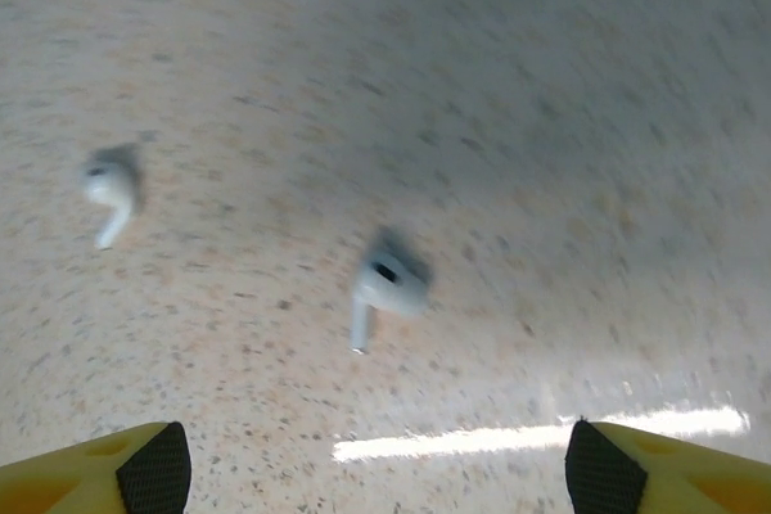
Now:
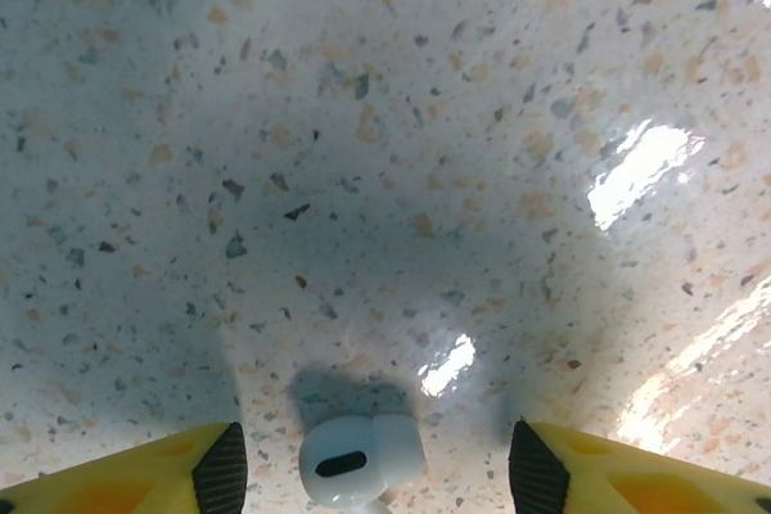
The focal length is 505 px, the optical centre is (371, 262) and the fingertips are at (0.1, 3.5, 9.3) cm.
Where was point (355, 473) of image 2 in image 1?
[384, 281]
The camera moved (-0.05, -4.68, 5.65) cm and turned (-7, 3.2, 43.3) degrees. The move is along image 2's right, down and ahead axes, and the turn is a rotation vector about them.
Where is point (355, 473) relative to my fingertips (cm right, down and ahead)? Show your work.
In image 1: (384, 281)
Lens distortion: small
Without the rotation = (384, 281) rotated by (7, -3.2, -43.3) degrees = (346, 221)
Disparity in y = 221 − 473 = -252 px
Pixels from centre = 221 − 262 = -41 px
Depth = (focal length × move down − pixels from centre × move ahead) ÷ disparity = (505 × (-4.68) − (-41) × 5.65) ÷ (-252) = (-2363.4 − (-231.65)) ÷ (-252) = -2131.75 ÷ (-252) = 8.5 cm
Right of the camera = (x − centre x) × depth ÷ focal length = (355 − 371) × 8.5 ÷ 505 = -0.3 cm
Down from the camera = (y − centre y) × depth ÷ focal length = (473 − 262) × 8.5 ÷ 505 = 3.6 cm
From the fingertips = (right, down, depth) − fingertips = (-0.3, 3.6, 8.5) − (0.1, 3.5, 9.3) = (-0.4, 0.1, -0.8) cm
Is that point where the fingertips would close? yes
